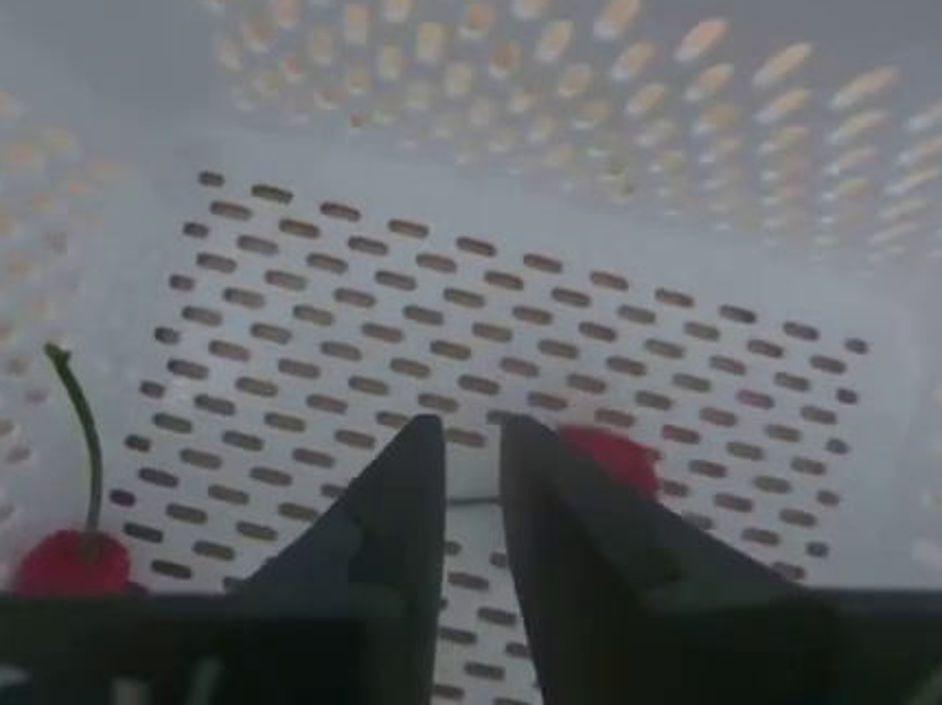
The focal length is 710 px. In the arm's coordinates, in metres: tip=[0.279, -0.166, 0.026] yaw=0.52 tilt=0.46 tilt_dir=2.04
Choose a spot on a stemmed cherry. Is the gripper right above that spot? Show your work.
Stemmed cherry: at (79, 555)
Where the gripper would land: (457, 424)
Offset right in the picture ≈ -0.074 m
Offset up in the picture ≈ -0.024 m
Picture right, in the arm's axes = (cos(yaw), sin(yaw)) = (cos(0.52), sin(0.52)) = (0.868, 0.497)
Picture up, in the arm's axes = (-sin(yaw), cos(yaw)) = (-0.497, 0.868)
Move = offset right · picture right + offset up · picture up = -0.074 · (0.868, 0.497) + (-0.024) · (-0.497, 0.868) = (-0.052, -0.058) m
New position = tip + move = (0.279, -0.166) + (-0.052, -0.058) = (0.227, -0.224) m
Length of the move = √((-0.052)² + (-0.058)²) = 0.078 m
Lined up (within 0.02 m)? 0.078 ≥ 0.02, so no
